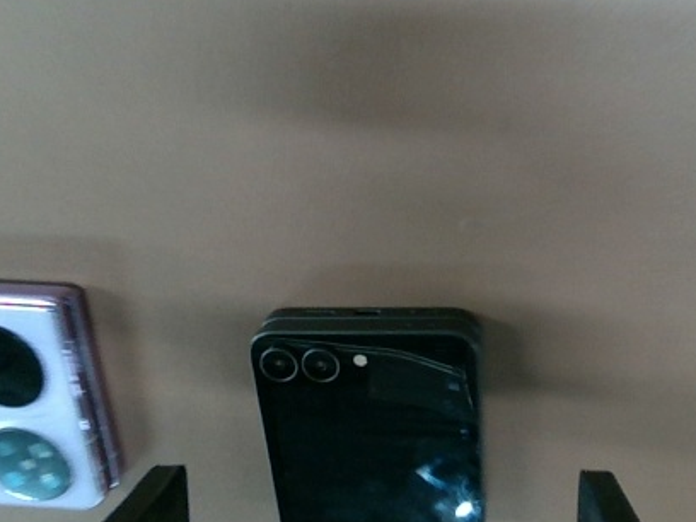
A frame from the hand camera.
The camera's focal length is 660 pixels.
Q: Compute the distance along the gripper's forward axis from the finger tips to the small black phone at 371,401. Roughly is fine.
A: Still 5cm.
Q: Is the small black phone at 371,401 within 2cm of the gripper's line of approach?
A: yes
